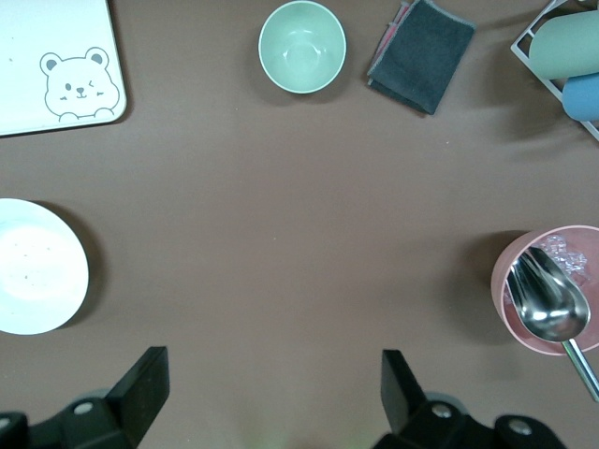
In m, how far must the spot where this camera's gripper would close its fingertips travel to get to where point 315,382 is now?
0.531

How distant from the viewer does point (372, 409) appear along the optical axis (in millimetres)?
655

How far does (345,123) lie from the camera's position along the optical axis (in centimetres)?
56.6

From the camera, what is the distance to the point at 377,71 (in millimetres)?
532

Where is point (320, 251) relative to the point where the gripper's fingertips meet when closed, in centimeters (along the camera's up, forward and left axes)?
(1.8, 43.9, -4.2)

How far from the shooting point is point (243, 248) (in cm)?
60.1

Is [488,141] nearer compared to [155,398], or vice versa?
[155,398]

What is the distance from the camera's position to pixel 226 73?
1.808 ft

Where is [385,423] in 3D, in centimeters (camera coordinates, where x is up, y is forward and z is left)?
(-36.2, 66.0, -15.3)

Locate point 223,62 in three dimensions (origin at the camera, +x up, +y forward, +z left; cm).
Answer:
(24.9, 54.8, 12.0)

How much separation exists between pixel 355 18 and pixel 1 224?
646mm

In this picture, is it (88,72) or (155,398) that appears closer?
(155,398)

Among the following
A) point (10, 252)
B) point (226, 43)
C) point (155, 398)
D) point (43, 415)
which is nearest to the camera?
point (155, 398)

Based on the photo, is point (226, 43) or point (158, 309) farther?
point (158, 309)

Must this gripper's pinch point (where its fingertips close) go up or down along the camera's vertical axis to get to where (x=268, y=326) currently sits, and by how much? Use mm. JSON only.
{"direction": "down", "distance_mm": 115}

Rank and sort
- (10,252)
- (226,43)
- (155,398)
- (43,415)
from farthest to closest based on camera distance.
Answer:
(43,415) > (10,252) > (226,43) > (155,398)

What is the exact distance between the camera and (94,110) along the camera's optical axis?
21.91 inches

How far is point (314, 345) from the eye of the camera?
0.633 m

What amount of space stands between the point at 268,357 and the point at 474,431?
0.573 metres

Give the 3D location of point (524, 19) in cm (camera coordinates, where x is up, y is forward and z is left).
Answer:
(31.1, 53.8, -33.4)

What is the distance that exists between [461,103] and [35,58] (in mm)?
656

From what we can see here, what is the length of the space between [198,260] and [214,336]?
0.138 metres

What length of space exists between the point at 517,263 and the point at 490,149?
0.184m

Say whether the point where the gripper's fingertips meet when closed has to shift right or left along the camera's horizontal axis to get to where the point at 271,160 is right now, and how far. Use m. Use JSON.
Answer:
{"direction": "left", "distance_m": 0.037}

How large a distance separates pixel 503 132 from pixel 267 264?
0.433m

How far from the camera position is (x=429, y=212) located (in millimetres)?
591

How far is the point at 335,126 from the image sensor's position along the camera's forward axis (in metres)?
0.566
